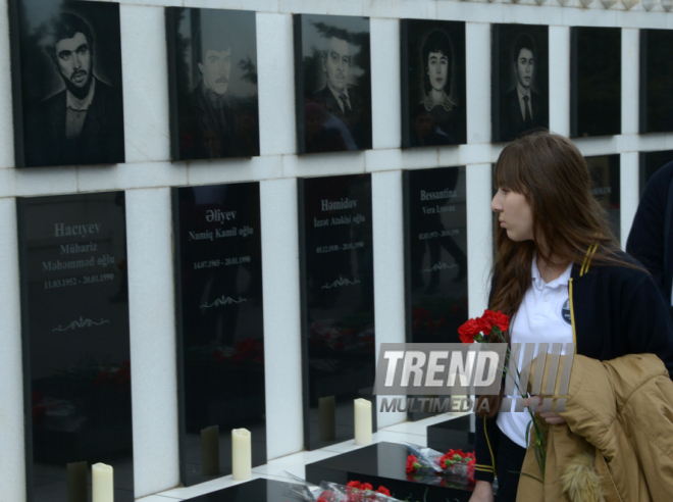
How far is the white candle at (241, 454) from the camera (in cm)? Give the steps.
Opposite edges: (241, 428), (241, 480)
Actual size ~ 38.9 cm
Apparent size = 480 - 428 = 52 px
Focal length ~ 920 px
Distance = focal length * actual size / apparent size = 920 * 38.9 / 52 = 688.2 cm
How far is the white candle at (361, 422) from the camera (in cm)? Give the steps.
Opposite edges: (362, 398), (363, 445)
Actual size ~ 39.7 cm
Apparent size = sqrt((363 - 362)**2 + (445 - 398)**2) = 47 px
Distance = focal length * actual size / apparent size = 920 * 39.7 / 47 = 777.1 cm
